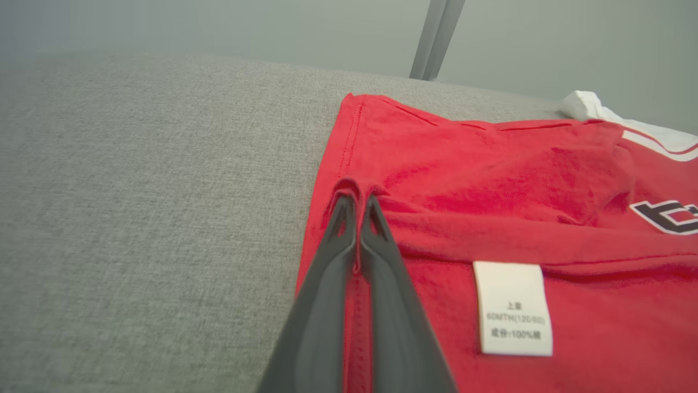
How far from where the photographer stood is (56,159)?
0.450 feet

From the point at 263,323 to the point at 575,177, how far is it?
0.591 ft

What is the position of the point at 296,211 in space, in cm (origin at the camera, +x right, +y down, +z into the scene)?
(-2.6, 1.2, 13.5)

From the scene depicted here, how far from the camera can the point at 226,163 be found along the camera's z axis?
0.151m

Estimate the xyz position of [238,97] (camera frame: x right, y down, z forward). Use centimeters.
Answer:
(-8.3, -6.8, 19.9)

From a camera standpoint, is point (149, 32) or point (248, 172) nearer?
point (248, 172)

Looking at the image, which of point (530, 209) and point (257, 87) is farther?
point (257, 87)

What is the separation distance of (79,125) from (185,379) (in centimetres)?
16.9

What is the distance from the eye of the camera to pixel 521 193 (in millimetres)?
151

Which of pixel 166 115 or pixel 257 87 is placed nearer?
pixel 166 115

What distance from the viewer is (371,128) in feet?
0.616

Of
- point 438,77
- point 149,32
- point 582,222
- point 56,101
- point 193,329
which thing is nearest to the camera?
point 193,329

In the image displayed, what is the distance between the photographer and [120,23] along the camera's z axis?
0.460m

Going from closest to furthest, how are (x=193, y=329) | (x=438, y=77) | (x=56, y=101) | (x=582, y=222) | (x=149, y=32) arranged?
(x=193, y=329), (x=582, y=222), (x=56, y=101), (x=149, y=32), (x=438, y=77)

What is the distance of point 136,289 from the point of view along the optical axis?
3.97 inches

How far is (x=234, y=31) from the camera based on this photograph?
500 mm

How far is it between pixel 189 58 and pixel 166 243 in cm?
19.7

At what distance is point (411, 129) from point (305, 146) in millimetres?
79

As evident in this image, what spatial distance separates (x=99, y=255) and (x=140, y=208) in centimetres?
2.6

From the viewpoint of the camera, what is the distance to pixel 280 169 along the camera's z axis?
15.3cm

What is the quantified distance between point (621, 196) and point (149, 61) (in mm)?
360

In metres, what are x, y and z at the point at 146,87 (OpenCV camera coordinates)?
(-0.152, -0.076, 0.195)

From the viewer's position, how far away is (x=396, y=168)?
0.161m
